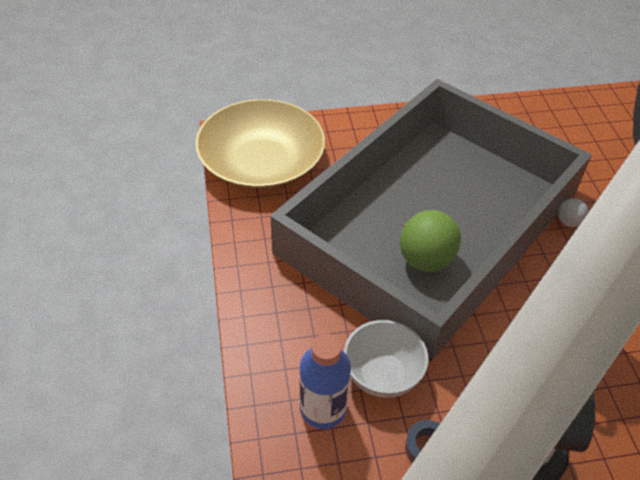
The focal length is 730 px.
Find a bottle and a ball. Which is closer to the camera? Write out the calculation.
Bottle: at (324, 382), depth ≈ 74.5 cm
Ball: at (572, 212), depth ≈ 99.7 cm
Depths: 74.5 < 99.7
Closer to the camera: bottle
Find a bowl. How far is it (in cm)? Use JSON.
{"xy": [386, 358], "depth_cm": 87.3}
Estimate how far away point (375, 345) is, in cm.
87.6
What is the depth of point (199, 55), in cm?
252.5
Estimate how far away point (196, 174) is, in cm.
214.1
